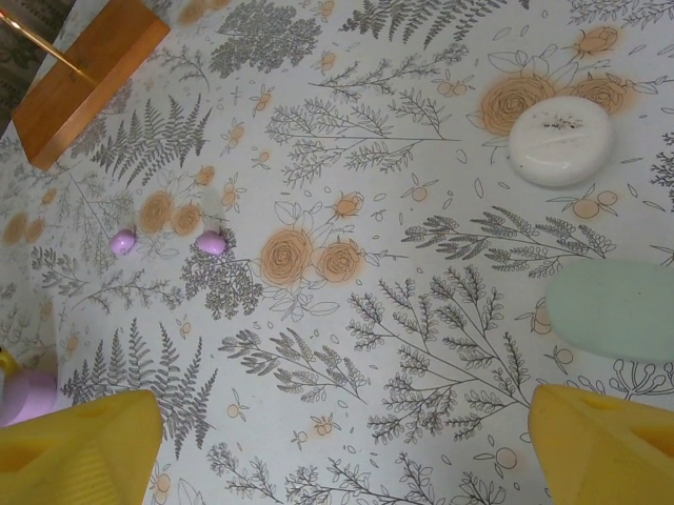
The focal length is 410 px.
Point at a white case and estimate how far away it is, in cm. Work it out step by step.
Position in the image: (560, 140)
Opposite edges: (561, 96), (561, 186)
Apparent size = 186 - 96 = 90 px
Actual size: about 4.8 cm
Depth = focal length * actual size / apparent size = 410 * 4.8 / 90 = 21.9 cm
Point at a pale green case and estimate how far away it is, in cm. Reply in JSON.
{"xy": [617, 311], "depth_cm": 18.2}
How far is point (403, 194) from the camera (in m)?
0.258
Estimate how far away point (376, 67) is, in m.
0.301
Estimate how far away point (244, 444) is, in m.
0.248
